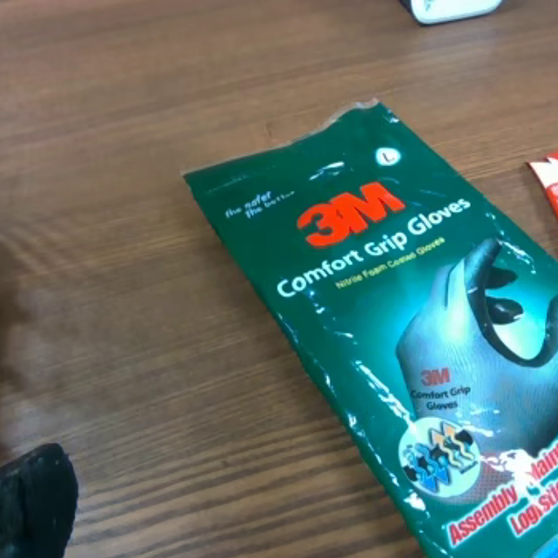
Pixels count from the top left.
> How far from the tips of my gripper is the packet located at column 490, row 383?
5 inches.
